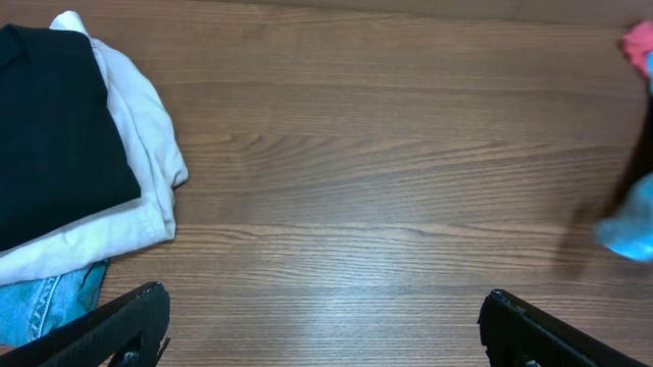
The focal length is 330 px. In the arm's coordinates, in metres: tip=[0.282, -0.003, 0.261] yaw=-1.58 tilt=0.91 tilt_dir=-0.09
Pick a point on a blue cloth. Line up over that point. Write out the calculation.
Blue cloth: pixel (42, 302)
Spot straight below the gripper: (300, 332)
Error right in the picture ≈ -0.232 m
Error up in the picture ≈ 0.022 m
Picture right, in the arm's axes = (cos(yaw), sin(yaw)) = (cos(-1.58), sin(-1.58)) = (-0.009, -1.000)
Picture up, in the arm's axes = (-sin(yaw), cos(yaw)) = (1.000, -0.009)
Move = error right × picture right + error up × picture up = -0.232 × (-0.009, -1.000) + 0.022 × (1.000, -0.009) = (0.024, 0.232) m
Goal = tip + move = (0.282, -0.003) + (0.024, 0.232) = (0.306, 0.229) m
Length of the move = √(0.024² + 0.232²) = 0.233 m
Already lined up (within 0.02 m)? 0.233 ≥ 0.02, so no
